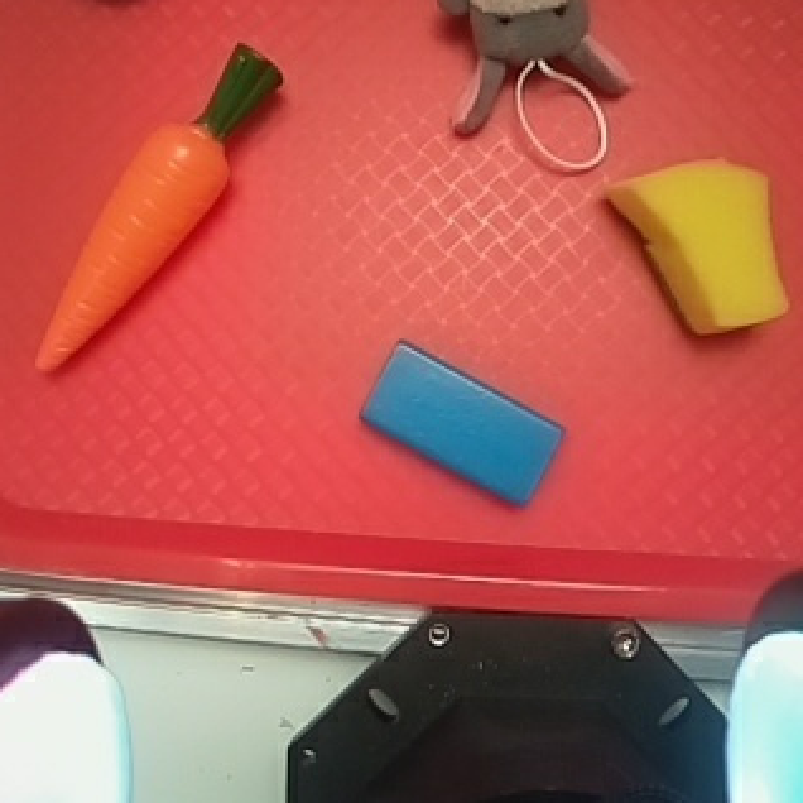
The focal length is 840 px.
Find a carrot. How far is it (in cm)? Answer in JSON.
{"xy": [150, 213], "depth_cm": 26.9}
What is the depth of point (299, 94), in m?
0.293
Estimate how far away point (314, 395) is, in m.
0.283
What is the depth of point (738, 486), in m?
0.275
